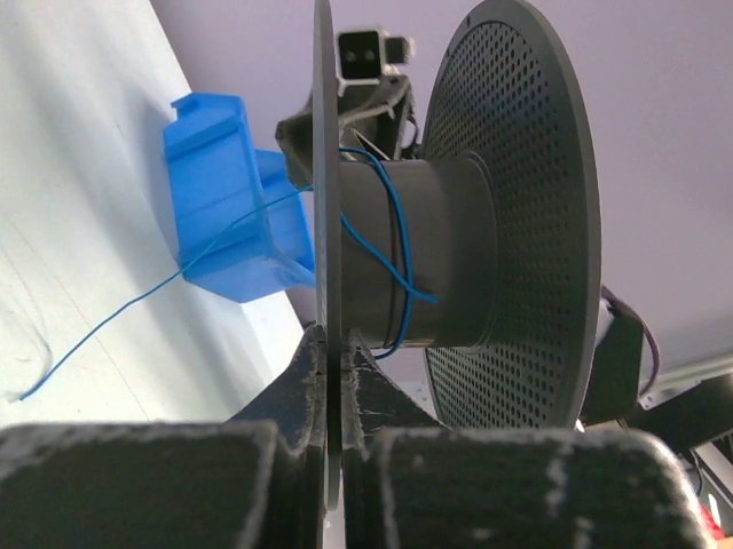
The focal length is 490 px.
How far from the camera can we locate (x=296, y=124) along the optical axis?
0.352 m

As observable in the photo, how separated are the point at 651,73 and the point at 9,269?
836mm

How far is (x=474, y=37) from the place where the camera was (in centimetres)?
19.0

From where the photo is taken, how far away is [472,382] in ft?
0.616

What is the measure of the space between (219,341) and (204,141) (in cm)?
23.2

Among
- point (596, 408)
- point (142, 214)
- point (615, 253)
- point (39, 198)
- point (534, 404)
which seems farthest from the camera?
point (615, 253)

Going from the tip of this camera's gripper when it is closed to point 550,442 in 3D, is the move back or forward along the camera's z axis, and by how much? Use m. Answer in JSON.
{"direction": "back", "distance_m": 0.115}

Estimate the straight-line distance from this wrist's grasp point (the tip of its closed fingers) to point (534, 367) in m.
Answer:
0.060

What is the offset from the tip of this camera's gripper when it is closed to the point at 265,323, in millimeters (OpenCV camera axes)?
(-137, 51, 552)

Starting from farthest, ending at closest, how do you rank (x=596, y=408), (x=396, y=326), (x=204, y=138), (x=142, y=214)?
(x=204, y=138)
(x=596, y=408)
(x=142, y=214)
(x=396, y=326)

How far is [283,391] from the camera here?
92mm

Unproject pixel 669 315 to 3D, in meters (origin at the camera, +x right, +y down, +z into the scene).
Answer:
(0.521, 0.070, 0.870)

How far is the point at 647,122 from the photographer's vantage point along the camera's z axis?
764 millimetres

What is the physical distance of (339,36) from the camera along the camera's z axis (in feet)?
1.397

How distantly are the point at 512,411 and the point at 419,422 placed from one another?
0.091m

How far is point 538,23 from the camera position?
15.1 centimetres

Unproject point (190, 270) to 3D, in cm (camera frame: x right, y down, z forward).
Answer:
(-19.2, -0.4, 52.9)

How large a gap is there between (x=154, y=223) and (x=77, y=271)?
13.9 centimetres

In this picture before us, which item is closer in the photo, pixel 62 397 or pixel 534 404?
pixel 534 404

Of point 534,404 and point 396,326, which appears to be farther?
point 396,326

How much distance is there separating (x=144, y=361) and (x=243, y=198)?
0.658 feet

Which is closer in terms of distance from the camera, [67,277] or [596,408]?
[67,277]

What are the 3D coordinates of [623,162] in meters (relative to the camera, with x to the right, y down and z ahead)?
(0.400, -0.174, 0.785)

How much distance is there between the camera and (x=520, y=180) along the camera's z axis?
160mm

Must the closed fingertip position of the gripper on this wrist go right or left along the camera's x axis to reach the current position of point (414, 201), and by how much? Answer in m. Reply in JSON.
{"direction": "right", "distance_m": 0.026}

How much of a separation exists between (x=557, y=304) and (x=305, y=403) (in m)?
0.085

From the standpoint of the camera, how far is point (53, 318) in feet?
1.121
